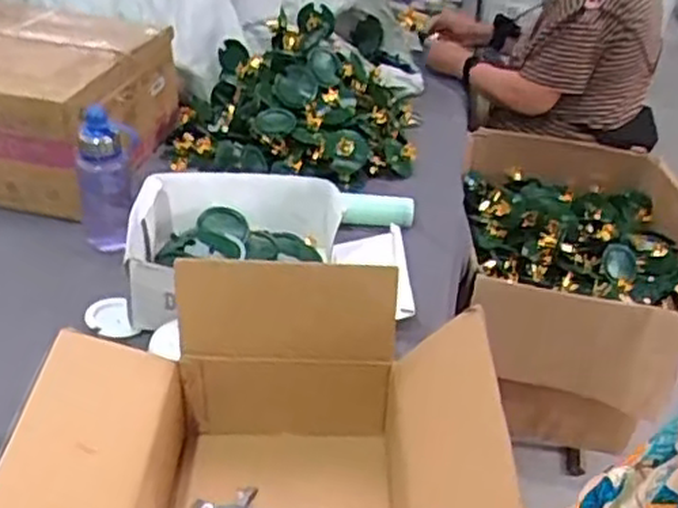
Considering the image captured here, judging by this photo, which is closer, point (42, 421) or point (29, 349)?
point (42, 421)

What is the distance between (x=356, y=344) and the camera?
83.0 centimetres

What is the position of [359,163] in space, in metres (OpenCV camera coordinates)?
(0.036, -0.158, 1.333)

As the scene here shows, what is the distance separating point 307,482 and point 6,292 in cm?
53.0

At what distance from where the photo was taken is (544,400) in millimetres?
1258

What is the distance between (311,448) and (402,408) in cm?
14.9

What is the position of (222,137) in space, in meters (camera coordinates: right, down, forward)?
(-0.217, -0.217, 1.439)

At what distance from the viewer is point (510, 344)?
46.83 inches

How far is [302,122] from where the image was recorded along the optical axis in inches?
54.47

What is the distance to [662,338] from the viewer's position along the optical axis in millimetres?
1168

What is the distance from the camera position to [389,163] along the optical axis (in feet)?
4.51

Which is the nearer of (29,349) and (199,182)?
(29,349)

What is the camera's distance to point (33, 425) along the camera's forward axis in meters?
0.70

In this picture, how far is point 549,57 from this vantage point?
54.15 inches

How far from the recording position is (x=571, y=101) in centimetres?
143.6

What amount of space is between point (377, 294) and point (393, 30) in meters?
1.08

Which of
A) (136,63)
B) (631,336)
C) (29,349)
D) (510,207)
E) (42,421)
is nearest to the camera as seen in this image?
(42,421)

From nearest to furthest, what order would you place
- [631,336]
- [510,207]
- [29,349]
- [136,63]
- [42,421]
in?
[42,421] → [29,349] → [631,336] → [136,63] → [510,207]

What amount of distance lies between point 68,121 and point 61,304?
274 mm

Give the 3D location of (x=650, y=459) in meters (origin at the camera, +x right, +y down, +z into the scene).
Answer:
(0.126, 0.083, 0.302)

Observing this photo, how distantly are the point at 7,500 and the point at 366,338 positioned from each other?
370 mm

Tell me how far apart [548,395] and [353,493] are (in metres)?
0.53

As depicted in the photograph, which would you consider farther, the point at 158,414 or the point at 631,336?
the point at 631,336
